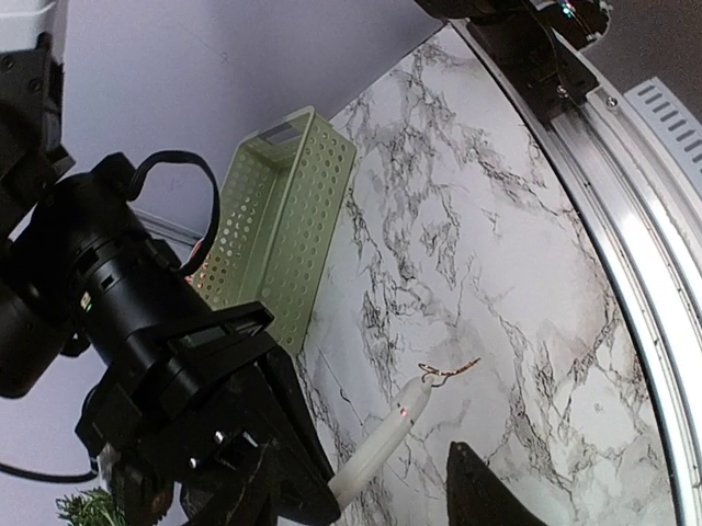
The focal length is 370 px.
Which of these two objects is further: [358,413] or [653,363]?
[358,413]

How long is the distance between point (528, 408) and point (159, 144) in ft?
2.30

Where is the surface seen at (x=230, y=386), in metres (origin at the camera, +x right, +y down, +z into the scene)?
(-0.044, 0.041, 0.120)

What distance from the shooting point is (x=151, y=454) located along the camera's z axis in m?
0.13

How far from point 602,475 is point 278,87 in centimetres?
63.6

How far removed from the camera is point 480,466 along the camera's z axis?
76 mm

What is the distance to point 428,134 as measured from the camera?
1.231ft

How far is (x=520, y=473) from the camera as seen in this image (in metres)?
0.22

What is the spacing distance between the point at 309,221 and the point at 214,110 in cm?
32.8

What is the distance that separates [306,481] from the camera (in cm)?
13.1

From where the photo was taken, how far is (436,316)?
1.013 ft

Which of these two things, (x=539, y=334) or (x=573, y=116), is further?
(x=573, y=116)

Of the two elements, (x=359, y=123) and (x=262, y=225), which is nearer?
(x=359, y=123)

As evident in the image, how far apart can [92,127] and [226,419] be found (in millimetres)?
679

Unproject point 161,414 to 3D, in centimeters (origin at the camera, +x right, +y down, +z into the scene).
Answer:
(-7.2, 5.3, 11.5)

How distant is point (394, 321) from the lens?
339 mm

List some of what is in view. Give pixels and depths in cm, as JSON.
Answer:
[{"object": "slim white stick ornament", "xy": [384, 444], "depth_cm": 14.5}]

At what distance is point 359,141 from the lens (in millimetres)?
459
